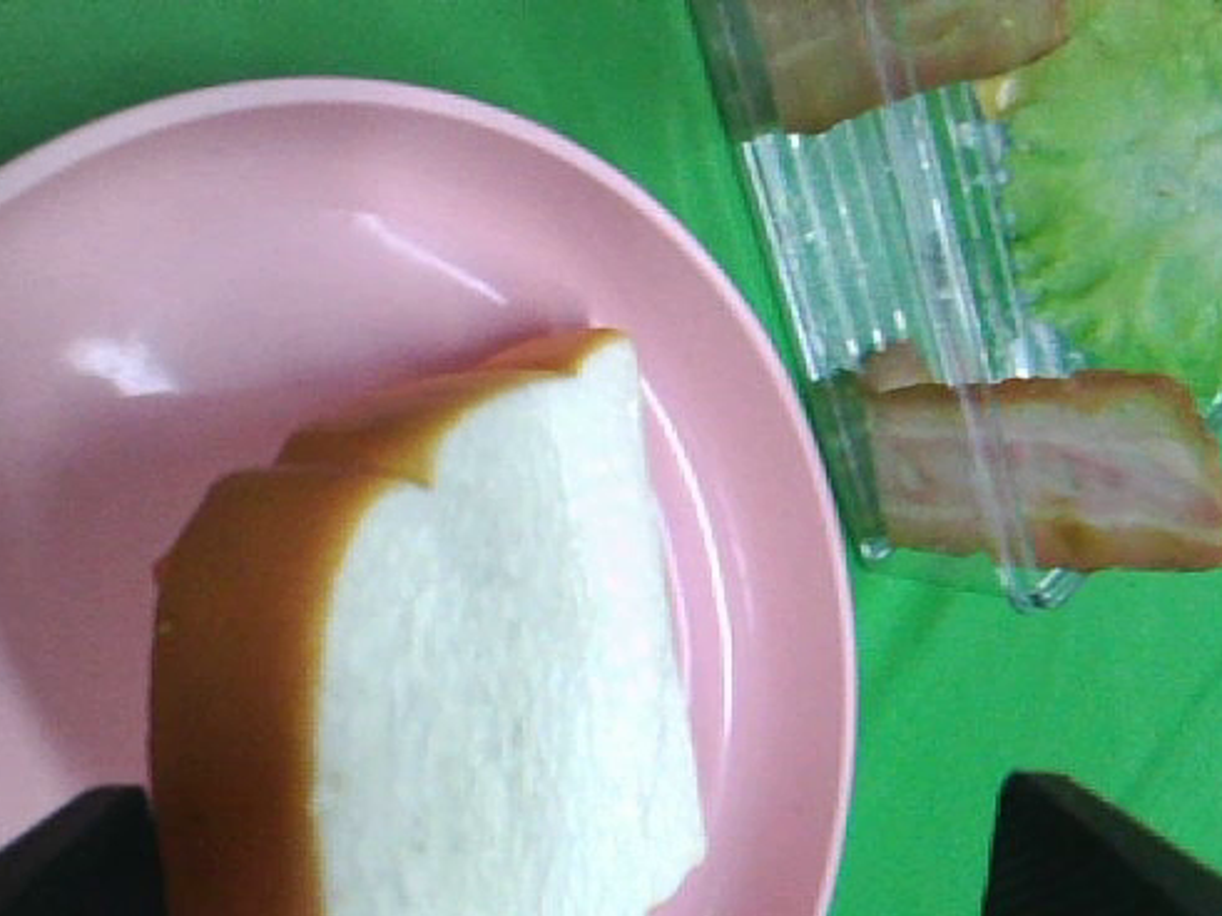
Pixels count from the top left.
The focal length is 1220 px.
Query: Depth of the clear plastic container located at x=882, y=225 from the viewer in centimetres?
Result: 27.9 centimetres
